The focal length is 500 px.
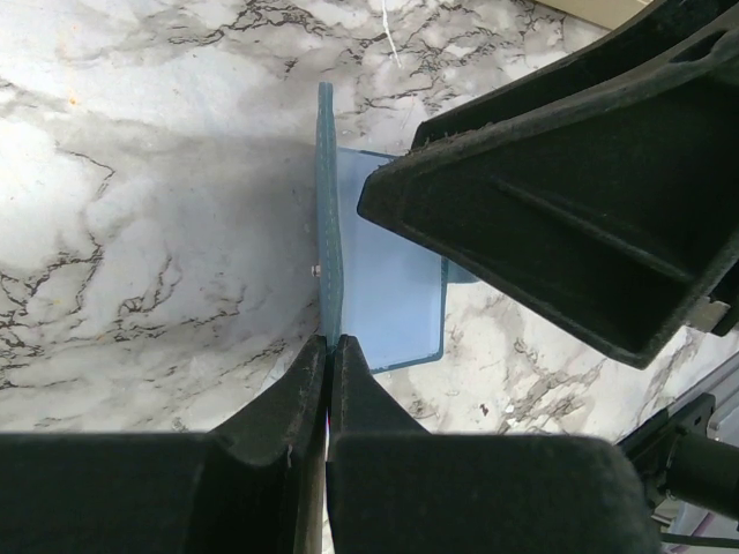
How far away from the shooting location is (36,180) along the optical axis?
156mm

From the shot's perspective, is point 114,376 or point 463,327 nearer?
point 114,376

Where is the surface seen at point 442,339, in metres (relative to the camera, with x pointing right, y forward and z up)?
(0.039, 0.268, -0.034)

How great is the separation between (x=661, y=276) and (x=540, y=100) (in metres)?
0.081

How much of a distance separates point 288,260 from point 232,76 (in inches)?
2.97

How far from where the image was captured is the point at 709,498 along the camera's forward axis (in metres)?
0.426

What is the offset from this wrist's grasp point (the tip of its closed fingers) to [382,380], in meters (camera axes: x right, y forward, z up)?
(0.017, 0.104, -0.032)

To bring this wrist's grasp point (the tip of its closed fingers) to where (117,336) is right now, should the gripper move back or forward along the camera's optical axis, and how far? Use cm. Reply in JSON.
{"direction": "forward", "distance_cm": 2.6}

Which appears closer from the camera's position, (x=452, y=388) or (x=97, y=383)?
(x=97, y=383)

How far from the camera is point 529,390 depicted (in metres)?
0.334

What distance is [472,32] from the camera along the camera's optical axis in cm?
26.6

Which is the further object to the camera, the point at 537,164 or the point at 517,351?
the point at 517,351

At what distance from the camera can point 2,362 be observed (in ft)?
0.508

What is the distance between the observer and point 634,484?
0.033 meters

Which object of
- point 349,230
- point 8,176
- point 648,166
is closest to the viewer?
point 648,166

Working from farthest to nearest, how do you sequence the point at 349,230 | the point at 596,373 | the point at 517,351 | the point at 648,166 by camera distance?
the point at 596,373, the point at 517,351, the point at 349,230, the point at 648,166

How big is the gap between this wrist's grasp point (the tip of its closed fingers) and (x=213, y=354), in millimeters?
72

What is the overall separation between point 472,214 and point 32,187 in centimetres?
13.6

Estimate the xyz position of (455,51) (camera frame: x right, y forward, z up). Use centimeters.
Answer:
(4.4, 25.9, 11.7)

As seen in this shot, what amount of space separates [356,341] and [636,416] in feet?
1.299

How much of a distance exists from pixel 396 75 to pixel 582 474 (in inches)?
9.16

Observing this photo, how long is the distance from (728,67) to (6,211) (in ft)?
0.616

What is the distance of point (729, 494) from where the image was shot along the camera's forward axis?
0.414m

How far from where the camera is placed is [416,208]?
0.431ft

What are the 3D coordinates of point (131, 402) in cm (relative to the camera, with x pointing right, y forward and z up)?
(-8.7, 18.0, -4.6)

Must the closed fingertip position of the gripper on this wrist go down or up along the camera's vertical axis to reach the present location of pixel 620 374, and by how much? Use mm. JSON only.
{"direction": "down", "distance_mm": 59}

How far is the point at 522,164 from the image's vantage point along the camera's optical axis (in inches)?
4.61
